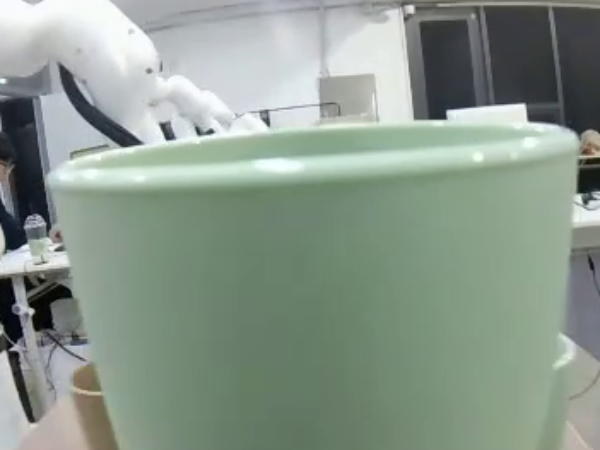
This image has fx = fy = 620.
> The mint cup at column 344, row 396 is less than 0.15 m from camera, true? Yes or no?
yes
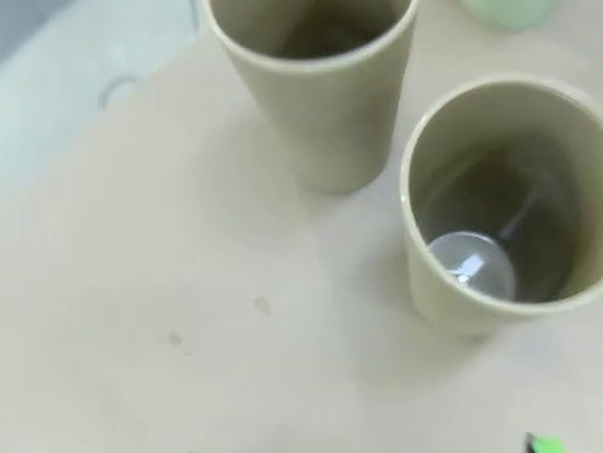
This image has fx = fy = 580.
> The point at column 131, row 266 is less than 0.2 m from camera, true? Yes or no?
no
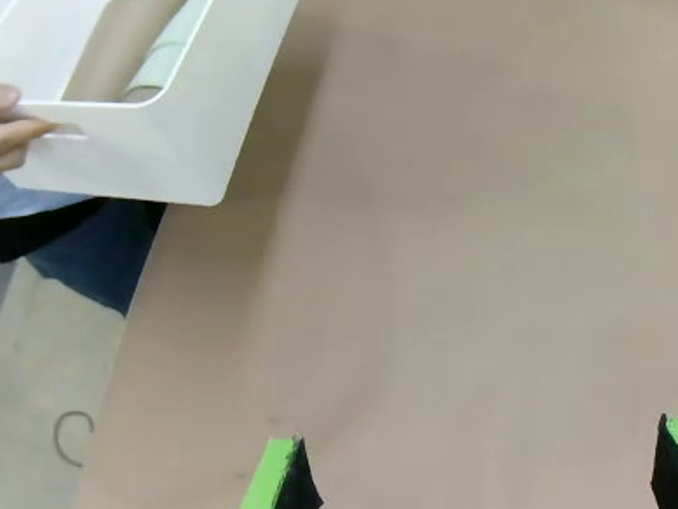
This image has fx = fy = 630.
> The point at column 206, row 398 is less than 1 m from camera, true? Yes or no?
yes
